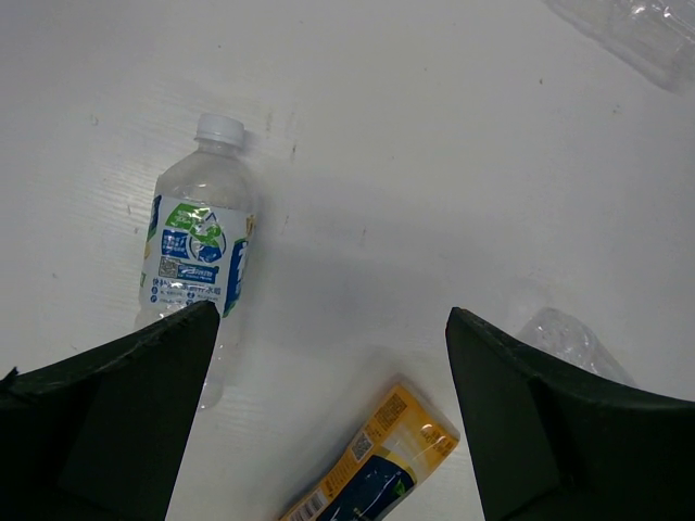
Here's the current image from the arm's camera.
Operator: Measure the gap from the fingertips to the blue-label bottle at (197, 244).
(A) 6.8 cm
(B) 14.6 cm
Robot: B
